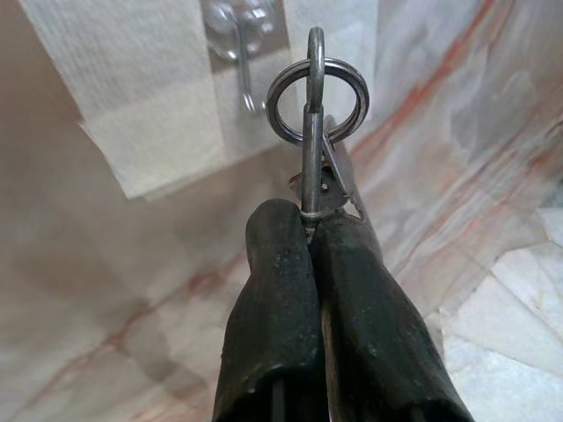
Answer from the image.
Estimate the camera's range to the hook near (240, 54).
About 3.9 inches from the camera.
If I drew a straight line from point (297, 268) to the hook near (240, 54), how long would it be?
I'd say 2.5 inches.
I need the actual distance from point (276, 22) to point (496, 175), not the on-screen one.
They're about 11.2 inches apart.
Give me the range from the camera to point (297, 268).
That's 2.8 inches.
